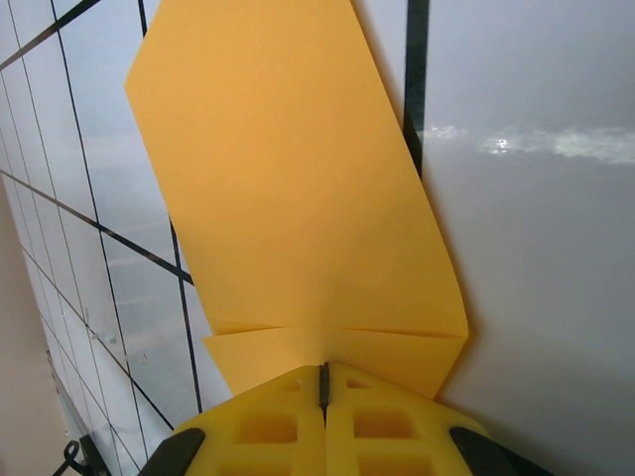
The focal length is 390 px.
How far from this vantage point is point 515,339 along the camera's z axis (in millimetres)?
60

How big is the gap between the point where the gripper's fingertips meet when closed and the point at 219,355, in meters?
0.056

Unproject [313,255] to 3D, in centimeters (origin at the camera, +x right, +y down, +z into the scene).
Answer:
(-0.1, 0.3, 8.9)

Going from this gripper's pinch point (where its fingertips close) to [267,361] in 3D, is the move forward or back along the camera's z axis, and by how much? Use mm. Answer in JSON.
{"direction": "forward", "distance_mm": 21}

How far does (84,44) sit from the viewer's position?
0.164m

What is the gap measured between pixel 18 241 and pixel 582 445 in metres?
0.675

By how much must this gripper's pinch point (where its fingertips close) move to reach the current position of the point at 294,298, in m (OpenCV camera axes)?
(-0.008, -0.020, 0.005)

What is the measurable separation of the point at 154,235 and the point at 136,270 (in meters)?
0.038

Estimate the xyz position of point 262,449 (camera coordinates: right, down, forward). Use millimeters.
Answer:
(-8, 31, 58)

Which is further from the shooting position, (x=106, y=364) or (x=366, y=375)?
(x=106, y=364)

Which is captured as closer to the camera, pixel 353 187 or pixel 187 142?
pixel 353 187

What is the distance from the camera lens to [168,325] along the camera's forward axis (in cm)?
17.3

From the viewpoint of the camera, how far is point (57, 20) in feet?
0.607

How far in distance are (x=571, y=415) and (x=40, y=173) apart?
1.204 feet

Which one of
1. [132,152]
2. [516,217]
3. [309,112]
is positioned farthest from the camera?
[132,152]

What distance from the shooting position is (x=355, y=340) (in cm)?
8.5

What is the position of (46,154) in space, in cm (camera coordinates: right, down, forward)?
(-19.2, -6.3, 27.5)

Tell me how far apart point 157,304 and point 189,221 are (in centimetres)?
6.7

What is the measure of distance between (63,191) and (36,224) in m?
0.164

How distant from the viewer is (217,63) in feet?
0.318

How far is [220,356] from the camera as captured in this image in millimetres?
136

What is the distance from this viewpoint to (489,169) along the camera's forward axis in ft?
0.186

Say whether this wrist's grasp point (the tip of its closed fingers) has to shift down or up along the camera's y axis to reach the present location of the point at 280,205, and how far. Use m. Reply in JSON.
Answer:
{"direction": "up", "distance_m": 0.043}

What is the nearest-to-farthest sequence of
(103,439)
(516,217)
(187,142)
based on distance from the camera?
(516,217) < (187,142) < (103,439)

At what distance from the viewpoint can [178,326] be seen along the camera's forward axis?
0.164 m

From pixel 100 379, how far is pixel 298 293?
0.310 meters

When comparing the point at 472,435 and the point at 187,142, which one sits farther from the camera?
the point at 187,142
